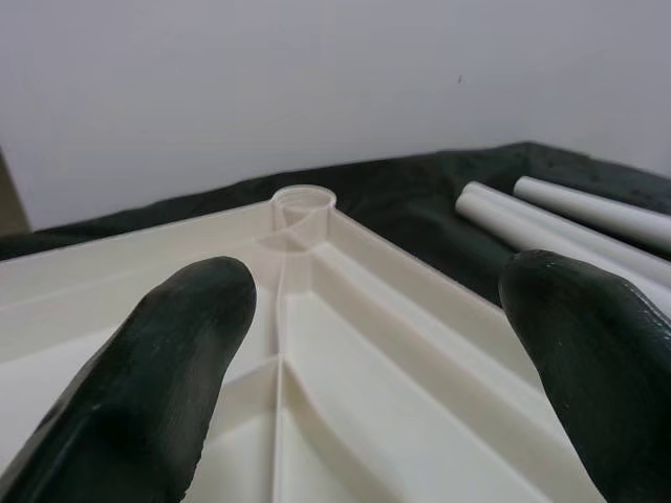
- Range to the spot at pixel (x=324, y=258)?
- 12.4in, roughly.
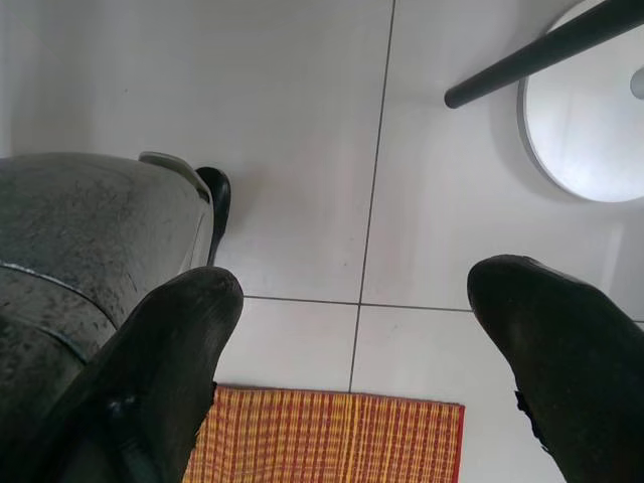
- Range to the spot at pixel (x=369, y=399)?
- 25.2in, roughly.
